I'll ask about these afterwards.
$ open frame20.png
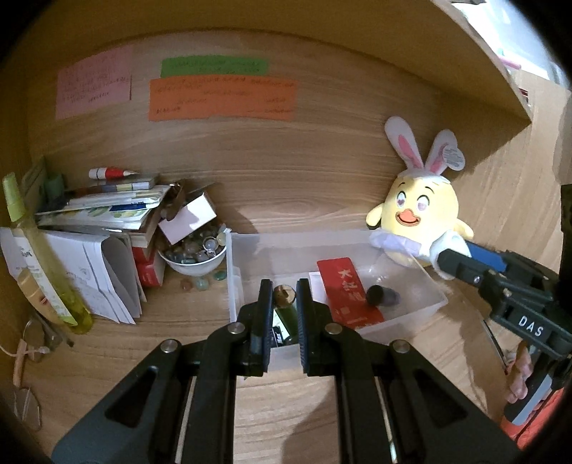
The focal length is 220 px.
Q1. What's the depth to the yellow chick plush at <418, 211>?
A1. Approximately 31.5 cm.

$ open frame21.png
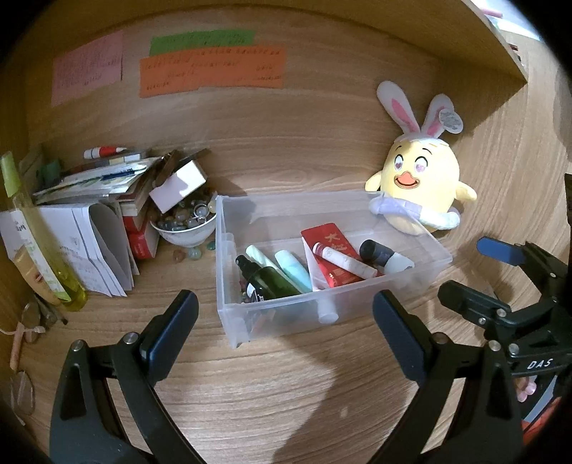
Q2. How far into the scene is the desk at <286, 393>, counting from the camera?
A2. I'd estimate 16.0 cm.

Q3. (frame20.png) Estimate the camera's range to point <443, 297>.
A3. It's 22.1 cm away.

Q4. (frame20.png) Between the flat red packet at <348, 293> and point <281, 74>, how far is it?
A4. Looks like 31.5 cm.

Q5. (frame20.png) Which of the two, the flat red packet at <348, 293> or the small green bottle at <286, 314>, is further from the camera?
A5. I think the flat red packet.

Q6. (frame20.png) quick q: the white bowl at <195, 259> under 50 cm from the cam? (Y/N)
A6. Y

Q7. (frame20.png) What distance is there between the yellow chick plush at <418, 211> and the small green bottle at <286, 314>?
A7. Somewhere around 26.7 cm.

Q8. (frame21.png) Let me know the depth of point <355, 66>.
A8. Roughly 27.2 cm.

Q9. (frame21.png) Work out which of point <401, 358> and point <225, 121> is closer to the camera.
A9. Point <401, 358> is the nearer one.

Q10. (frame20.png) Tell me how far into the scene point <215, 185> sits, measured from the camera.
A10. 32.0 cm from the camera.

